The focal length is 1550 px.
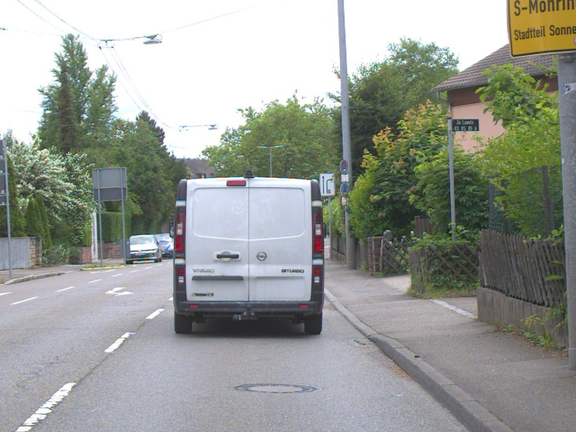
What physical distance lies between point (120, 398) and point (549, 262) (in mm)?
5150

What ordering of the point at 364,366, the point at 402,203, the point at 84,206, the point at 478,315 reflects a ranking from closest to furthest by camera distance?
1. the point at 364,366
2. the point at 478,315
3. the point at 402,203
4. the point at 84,206

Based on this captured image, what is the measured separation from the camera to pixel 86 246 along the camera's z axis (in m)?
72.3

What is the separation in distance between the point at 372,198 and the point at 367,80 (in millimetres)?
6597

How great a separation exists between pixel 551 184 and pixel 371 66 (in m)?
29.5

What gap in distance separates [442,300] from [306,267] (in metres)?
7.16

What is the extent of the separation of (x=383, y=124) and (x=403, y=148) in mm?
4699

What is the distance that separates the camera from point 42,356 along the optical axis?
52.3 ft

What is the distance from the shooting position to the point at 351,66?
46191 mm

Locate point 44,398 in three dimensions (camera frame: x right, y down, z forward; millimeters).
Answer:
(-1931, 1439, 12270)

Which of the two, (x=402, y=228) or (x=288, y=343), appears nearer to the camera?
(x=288, y=343)

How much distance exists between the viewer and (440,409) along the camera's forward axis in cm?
1183

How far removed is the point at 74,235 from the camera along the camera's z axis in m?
69.1

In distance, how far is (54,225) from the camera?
2537 inches

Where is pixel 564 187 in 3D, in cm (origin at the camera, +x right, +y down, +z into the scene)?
(269, -27, 1514)

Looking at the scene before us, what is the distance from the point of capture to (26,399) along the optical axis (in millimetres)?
12232

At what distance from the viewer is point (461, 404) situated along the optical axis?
454 inches

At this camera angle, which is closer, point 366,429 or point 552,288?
point 366,429

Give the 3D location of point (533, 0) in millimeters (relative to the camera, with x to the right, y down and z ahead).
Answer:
(1970, -1722, 12528)

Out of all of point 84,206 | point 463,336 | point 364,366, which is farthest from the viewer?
point 84,206

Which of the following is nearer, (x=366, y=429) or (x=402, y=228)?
(x=366, y=429)

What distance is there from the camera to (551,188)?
16038 millimetres

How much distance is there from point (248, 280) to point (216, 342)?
83 centimetres
